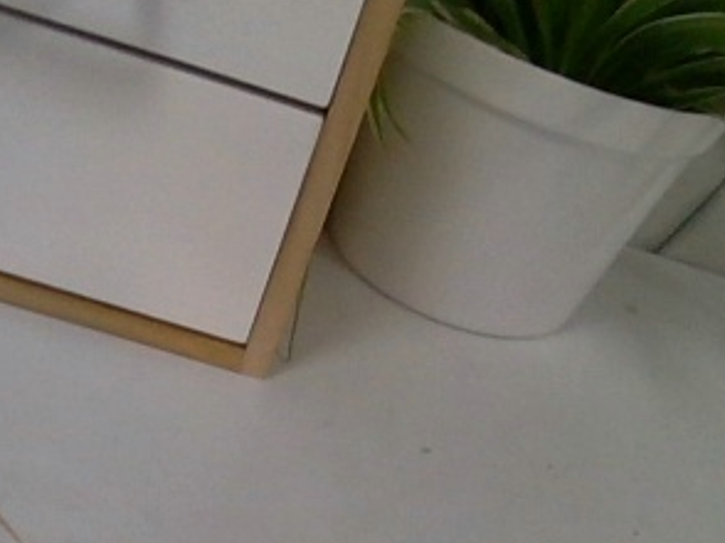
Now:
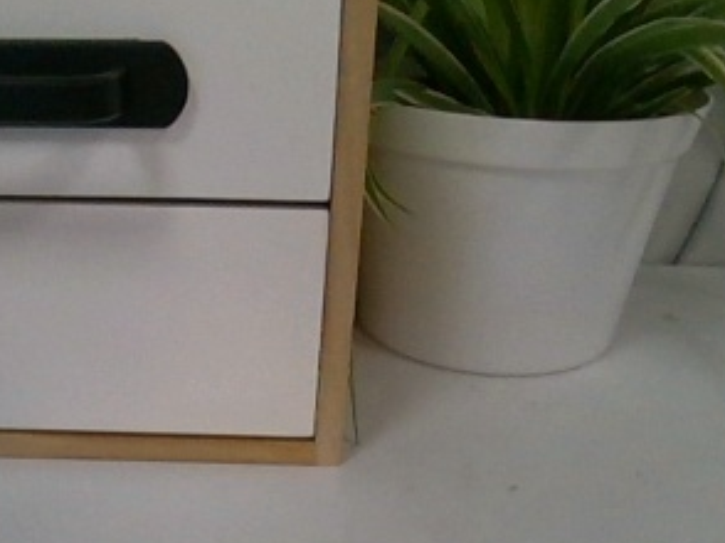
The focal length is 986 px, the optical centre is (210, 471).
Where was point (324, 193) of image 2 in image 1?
[324, 99]
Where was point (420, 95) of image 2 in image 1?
[457, 12]
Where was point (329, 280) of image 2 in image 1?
[304, 191]
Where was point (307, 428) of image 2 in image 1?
[241, 333]
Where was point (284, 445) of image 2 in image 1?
[214, 345]
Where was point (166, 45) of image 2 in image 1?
out of view
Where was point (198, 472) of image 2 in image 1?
[119, 348]
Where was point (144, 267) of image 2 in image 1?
[114, 122]
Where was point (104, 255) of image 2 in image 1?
[76, 96]
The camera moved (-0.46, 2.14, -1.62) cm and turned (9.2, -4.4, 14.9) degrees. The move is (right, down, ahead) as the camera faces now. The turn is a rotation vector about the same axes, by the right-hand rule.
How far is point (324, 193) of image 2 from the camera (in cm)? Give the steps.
Same point in image 1: (324, 99)
Lens distortion: small
Corrected for the turn = (324, 99) rotated by (-9.2, 4.4, -14.9) degrees = (317, 242)
Shift in y = 242 − 193 = 49 px
Pixels from centre = 242 − 471 = -229 px
Depth = (focal length × move down − pixels from centre × move ahead) / shift = (986 × 2.14 − (-229) × (-1.62)) / 49 = (2110.04 − 370.98) / 49 = 1739.06 / 49 = 35.5 cm
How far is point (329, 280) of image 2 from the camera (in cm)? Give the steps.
Same point in image 1: (304, 191)
Lens distortion: small
Corrected for the turn = (304, 191) rotated by (-9.2, 4.4, -14.9) degrees = (323, 329)
Shift in y = 329 − 280 = 49 px
Pixels from centre = 329 − 471 = -142 px
Depth = (focal length × move down − pixels from centre × move ahead) / shift = (986 × 2.14 − (-142) × (-1.62)) / 49 = (2110.04 − 230.04) / 49 = 1880 / 49 = 38.4 cm
